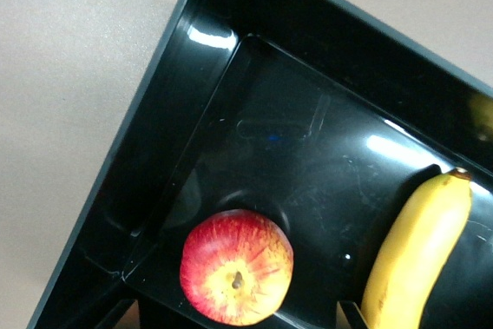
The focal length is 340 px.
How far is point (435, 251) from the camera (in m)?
0.217
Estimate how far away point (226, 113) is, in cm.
24.8
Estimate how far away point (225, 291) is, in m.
0.205
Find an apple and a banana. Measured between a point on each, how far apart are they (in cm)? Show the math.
Apple: pixel (235, 272), depth: about 20.1 cm
Banana: pixel (424, 233), depth: about 21.7 cm
Difference in the image plane: about 12.3 cm
Depth difference = 21.7 - 20.1 = 1.6 cm
Total distance = sqrt(difference in the image plane^2 + depth difference^2) = sqrt(12.3^2 + 1.6^2) = 12.4 cm
